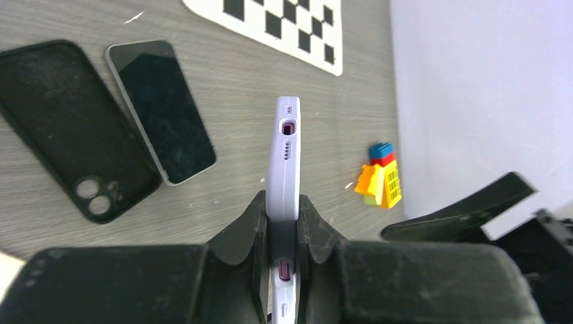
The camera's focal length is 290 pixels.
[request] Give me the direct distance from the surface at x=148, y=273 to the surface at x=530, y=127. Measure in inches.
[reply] 32.4 inches
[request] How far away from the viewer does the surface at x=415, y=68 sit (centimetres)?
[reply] 77.6 centimetres
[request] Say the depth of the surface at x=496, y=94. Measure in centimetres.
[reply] 66.7 centimetres
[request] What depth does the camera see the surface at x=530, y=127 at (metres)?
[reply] 0.635 metres
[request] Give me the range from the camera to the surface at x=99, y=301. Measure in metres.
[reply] 0.030 metres
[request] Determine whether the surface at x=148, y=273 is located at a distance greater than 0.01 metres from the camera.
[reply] yes
